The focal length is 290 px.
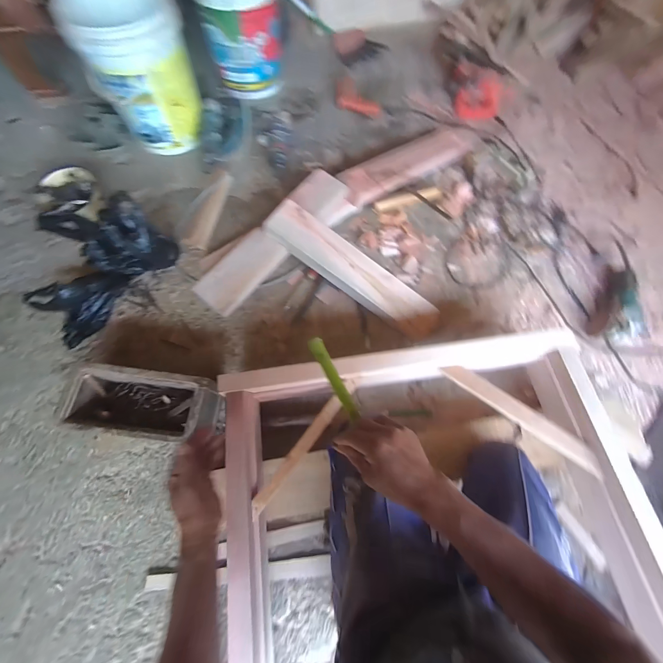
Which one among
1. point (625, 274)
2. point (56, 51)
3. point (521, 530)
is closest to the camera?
point (521, 530)

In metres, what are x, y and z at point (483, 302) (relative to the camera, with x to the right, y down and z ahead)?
(0.481, -0.091, 0.917)

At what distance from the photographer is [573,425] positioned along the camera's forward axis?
66.3 cm

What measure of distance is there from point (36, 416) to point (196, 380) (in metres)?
0.447

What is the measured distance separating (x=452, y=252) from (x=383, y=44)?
1136 millimetres

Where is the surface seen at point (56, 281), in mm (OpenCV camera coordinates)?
(-842, -153, 889)

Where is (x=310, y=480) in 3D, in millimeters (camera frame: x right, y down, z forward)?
(-50, 355, 694)

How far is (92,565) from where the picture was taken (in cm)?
62.8

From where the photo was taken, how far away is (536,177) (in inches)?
41.19

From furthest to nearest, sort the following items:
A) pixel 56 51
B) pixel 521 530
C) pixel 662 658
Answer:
pixel 56 51, pixel 662 658, pixel 521 530

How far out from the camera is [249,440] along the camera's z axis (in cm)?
60.9

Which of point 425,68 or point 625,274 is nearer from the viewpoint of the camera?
point 625,274

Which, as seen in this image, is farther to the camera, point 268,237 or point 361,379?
point 268,237

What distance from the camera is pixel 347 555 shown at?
0.463 m

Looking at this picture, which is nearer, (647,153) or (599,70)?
(647,153)

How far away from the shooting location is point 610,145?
114.5 centimetres

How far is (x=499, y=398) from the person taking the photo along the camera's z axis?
25.78 inches

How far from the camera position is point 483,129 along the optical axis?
1.194 metres

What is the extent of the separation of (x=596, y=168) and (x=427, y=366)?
1145 mm

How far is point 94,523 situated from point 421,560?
0.718 meters

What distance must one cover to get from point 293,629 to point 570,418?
2.492 ft

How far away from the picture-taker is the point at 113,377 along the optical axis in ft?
2.203

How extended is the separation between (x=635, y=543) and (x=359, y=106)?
5.046 ft
